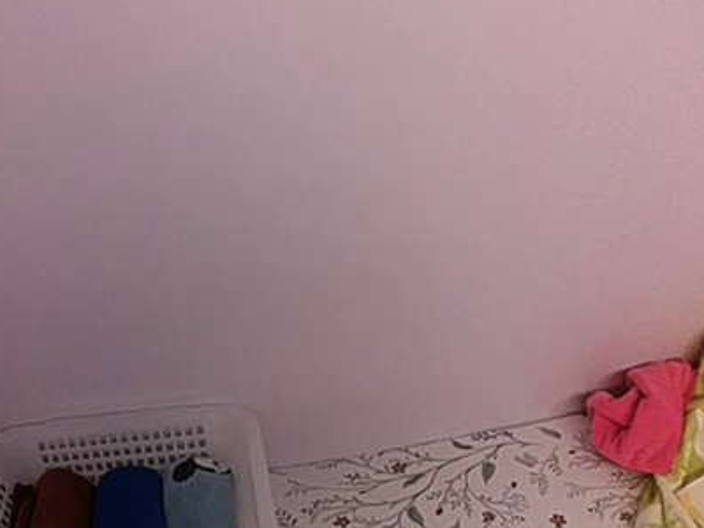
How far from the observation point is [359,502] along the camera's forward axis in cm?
55.7

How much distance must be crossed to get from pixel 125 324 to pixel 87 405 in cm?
10.1

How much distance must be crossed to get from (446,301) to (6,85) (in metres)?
0.418

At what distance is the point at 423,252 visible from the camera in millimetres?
526

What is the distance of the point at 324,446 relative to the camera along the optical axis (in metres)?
0.602

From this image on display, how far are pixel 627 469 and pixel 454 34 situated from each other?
1.557 ft

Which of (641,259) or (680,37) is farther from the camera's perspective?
(641,259)

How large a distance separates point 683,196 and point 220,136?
464 millimetres

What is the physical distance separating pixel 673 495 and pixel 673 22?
17.57 inches

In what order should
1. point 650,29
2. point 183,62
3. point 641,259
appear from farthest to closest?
point 641,259, point 650,29, point 183,62

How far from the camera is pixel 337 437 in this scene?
1.966 feet

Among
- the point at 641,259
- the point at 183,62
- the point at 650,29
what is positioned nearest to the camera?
the point at 183,62

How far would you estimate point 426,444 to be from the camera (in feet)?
2.066

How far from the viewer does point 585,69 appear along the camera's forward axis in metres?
0.482

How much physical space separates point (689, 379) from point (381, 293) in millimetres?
390

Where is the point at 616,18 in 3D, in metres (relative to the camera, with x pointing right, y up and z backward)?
(0.235, 0.216, -0.467)

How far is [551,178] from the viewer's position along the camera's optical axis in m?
0.522

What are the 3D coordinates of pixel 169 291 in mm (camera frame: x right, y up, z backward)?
(-152, -22, -486)

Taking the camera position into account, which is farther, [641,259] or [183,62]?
[641,259]

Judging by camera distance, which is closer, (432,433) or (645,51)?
(645,51)

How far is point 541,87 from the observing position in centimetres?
48.1

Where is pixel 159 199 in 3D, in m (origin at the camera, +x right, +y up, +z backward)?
(-0.149, 0.051, -0.450)

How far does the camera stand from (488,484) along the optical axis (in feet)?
1.882
